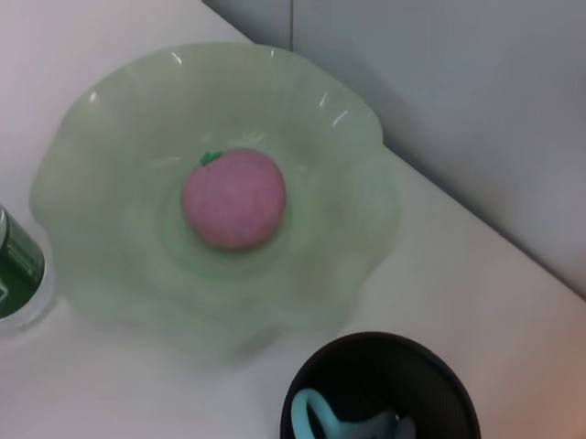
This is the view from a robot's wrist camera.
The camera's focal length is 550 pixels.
Would the gripper need to open wider for the pink peach than for the green fruit plate at 339,147?

no

Set down on a tray, which would leave more free space on it, the pink peach or the green fruit plate at 339,147?

the pink peach

